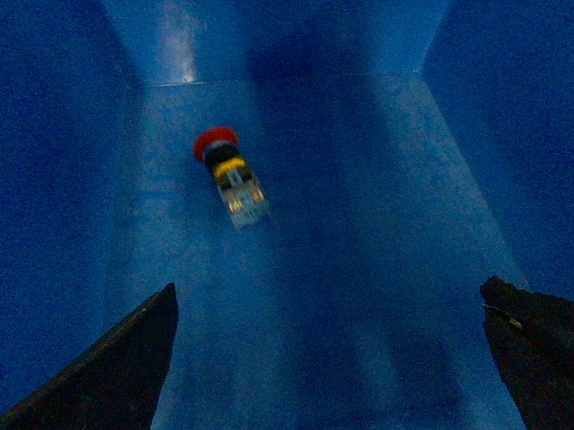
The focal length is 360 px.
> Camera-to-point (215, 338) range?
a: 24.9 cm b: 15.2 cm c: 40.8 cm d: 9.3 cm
a: 24.9 cm
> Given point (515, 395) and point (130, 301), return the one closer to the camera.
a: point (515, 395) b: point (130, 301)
a: point (515, 395)
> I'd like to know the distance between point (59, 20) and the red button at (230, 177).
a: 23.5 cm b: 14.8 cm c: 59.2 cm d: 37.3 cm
b: 14.8 cm
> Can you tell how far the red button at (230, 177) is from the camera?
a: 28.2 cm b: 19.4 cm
a: 28.2 cm
